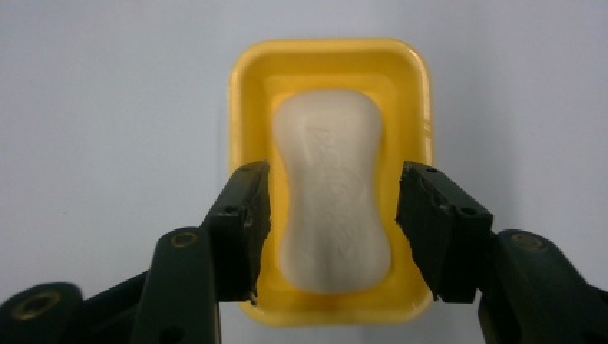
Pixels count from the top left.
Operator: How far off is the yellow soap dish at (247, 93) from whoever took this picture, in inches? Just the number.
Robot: 5.7
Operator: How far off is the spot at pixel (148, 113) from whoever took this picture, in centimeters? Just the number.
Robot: 17.4
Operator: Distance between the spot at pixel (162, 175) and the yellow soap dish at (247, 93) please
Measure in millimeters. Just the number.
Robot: 70
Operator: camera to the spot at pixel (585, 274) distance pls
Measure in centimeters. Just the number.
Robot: 17.3
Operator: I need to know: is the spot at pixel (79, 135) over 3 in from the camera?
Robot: Yes
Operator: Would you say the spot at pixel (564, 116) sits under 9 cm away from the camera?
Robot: No
